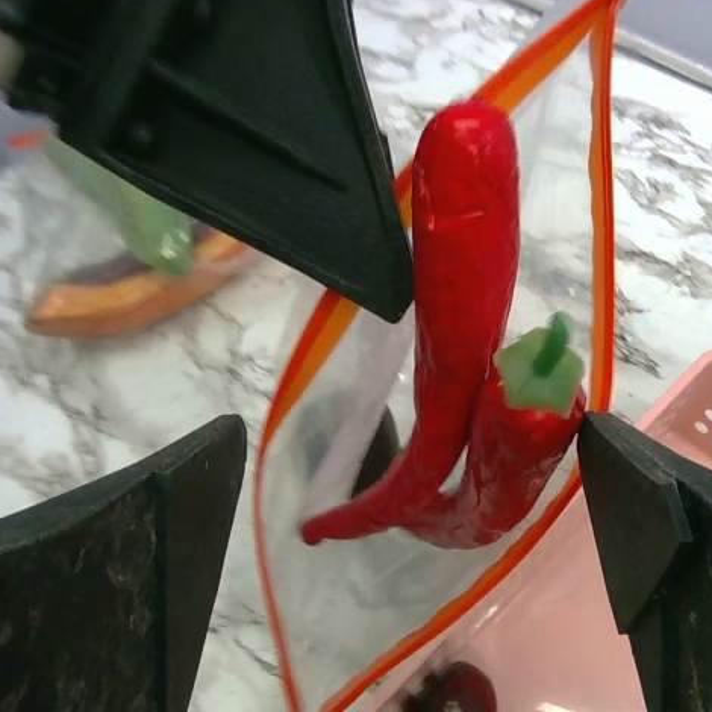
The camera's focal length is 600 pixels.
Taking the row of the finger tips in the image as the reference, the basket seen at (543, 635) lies below it.
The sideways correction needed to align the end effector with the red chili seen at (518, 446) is 1.0 in right.
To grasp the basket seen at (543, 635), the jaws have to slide right.
